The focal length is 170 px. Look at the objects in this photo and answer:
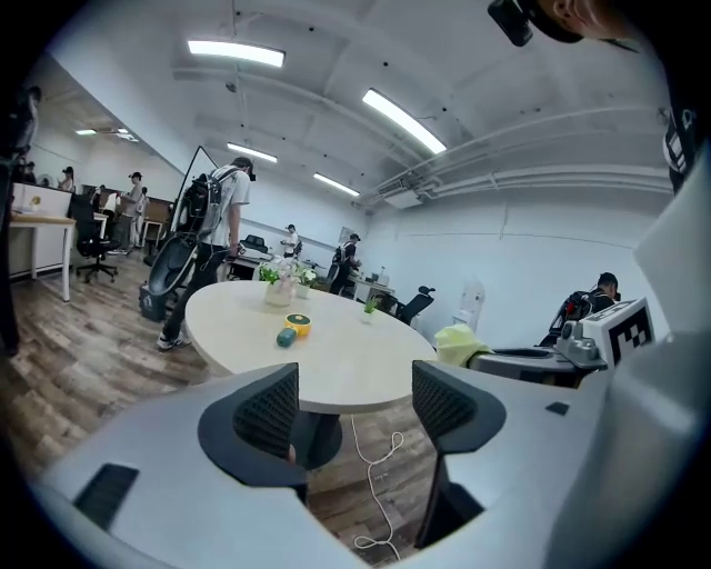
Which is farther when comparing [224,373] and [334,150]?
[334,150]

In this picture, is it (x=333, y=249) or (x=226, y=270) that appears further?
(x=333, y=249)

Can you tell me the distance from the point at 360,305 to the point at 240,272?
7.198 ft

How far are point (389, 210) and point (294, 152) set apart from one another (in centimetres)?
314.2

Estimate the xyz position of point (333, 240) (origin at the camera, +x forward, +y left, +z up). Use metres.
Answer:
(5.321, 0.691, 1.382)

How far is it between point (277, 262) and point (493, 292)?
2.799 meters

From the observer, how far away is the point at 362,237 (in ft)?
18.836

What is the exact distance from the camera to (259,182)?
4098 millimetres

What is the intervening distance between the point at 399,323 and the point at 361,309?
242 millimetres

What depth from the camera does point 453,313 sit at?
233.3 centimetres

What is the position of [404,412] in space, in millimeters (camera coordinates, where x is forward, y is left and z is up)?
(1160, -411, -1074)

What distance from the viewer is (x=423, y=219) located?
3652mm

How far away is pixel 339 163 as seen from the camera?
3.801 metres

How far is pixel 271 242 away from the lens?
15.045 feet

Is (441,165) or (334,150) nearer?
(441,165)

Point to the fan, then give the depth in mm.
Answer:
(294, 328), 438 mm

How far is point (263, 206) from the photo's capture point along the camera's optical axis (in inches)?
168.93

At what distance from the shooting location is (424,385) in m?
0.073
